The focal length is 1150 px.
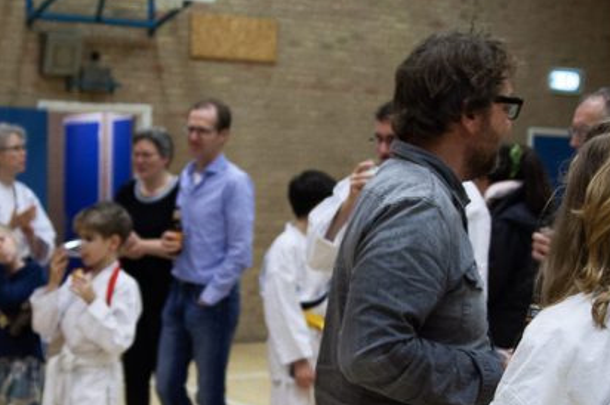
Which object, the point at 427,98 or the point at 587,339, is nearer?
the point at 587,339

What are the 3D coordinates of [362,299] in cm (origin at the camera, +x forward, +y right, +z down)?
(198, 10, 17)

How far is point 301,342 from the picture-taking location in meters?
4.87

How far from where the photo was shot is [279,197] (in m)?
11.5

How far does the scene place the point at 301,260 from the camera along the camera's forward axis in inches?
195

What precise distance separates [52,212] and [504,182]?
6.87m

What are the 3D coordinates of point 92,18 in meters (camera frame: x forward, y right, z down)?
(10.47, -1.91, -1.65)

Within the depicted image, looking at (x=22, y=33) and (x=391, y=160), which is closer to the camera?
(x=391, y=160)

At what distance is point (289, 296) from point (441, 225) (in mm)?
2941

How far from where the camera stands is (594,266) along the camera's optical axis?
1786 millimetres

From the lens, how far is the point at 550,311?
180 centimetres

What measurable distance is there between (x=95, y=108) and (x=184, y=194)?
492 cm

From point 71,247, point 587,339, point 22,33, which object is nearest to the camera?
point 587,339

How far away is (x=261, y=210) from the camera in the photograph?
11.5 meters

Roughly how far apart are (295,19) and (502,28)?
268cm

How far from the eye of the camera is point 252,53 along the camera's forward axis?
37.1 feet

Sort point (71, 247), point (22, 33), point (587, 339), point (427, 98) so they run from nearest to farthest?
point (587, 339), point (427, 98), point (71, 247), point (22, 33)

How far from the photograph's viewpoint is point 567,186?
6.22ft

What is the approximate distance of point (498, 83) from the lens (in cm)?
214

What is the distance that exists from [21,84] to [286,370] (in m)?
6.00

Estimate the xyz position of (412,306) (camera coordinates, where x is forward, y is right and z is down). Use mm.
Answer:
(1949, 181, 177)

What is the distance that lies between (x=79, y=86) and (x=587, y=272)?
29.5 ft

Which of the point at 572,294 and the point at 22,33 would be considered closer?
the point at 572,294
